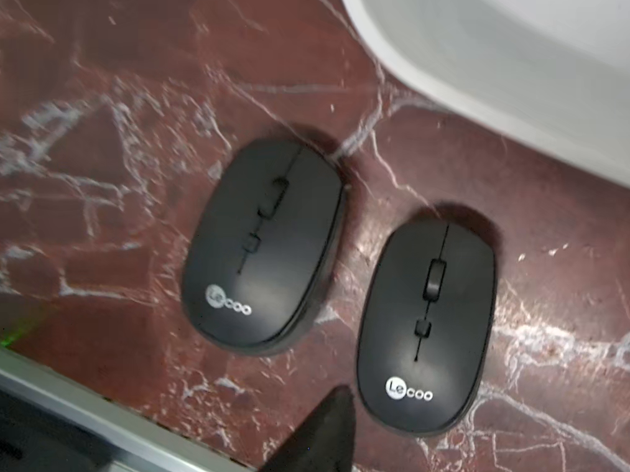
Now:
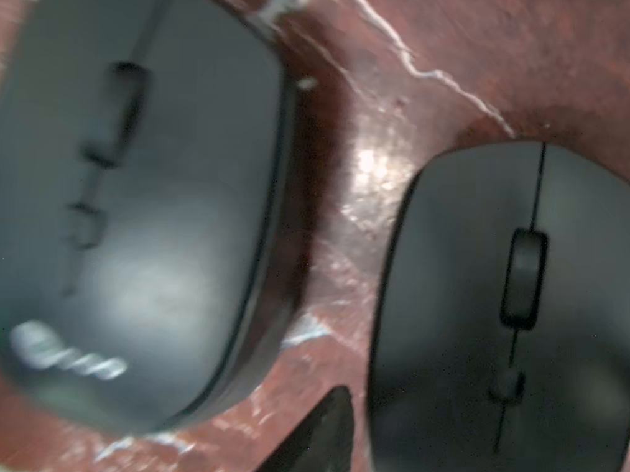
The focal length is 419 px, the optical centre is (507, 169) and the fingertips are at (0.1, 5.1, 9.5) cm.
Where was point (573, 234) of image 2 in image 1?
[458, 263]
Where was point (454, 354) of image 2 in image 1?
[401, 313]
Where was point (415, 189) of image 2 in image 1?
[391, 240]
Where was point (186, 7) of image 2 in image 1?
[306, 156]
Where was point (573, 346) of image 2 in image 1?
[454, 311]
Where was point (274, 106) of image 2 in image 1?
[336, 198]
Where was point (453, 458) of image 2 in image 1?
[395, 365]
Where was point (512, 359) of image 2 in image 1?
[426, 316]
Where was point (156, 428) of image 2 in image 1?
[254, 347]
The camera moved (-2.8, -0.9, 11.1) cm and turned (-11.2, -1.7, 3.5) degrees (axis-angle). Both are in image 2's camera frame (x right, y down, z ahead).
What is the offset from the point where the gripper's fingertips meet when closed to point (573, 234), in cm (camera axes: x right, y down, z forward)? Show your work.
Same point in image 1: (458, 263)
Lens distortion: small
Corrected for the turn = (458, 263) rotated by (11.2, 1.7, -3.5) degrees = (475, 182)
Shift in x = 475 - 573 = -98 px
Pixels from centre = 475 - 507 = -32 px
Depth = (focal length · move right - pixels from centre · move ahead) / shift = (419 · (-2.8) - (-32) · 11.1) / (-98) = (-1173.2 - (-355.2)) / (-98) = -818 / (-98) = 8.3 cm
Right of the camera = (x - centre x) · depth / focal length = (573 - 507) · 8.3 / 419 = 1.3 cm
Down from the camera = (y - centre y) · depth / focal length = (234 - 169) · 8.3 / 419 = 1.3 cm
From the fingertips = (right, down, depth) - fingertips = (1.3, 1.3, 8.3) - (0.1, 5.1, 9.5) = (1.2, -3.8, -1.2) cm
Would closing now pinch that exact spot? no
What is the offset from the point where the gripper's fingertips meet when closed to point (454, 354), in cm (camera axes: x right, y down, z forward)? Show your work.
Same point in image 1: (401, 313)
Lens distortion: small
Corrected for the turn = (401, 313) rotated by (11.2, 1.7, -3.5) degrees = (425, 231)
Shift in y = 231 - 354 = -123 px
Pixels from centre = 231 - 169 = 62 px
Depth = (focal length · move down - pixels from centre · move ahead) / shift = (419 · (-0.9) - 62 · 11.1) / (-123) = (-377.1 - 688.2) / (-123) = -1065.3 / (-123) = 8.7 cm
Right of the camera ≈ -1.1 cm
Down from the camera ≈ 3.5 cm
From the fingertips = (right, down, depth) - fingertips = (-1.1, 3.5, 8.7) - (0.1, 5.1, 9.5) = (-1.2, -1.6, -0.8) cm
Would closing now pinch that exact spot? maybe
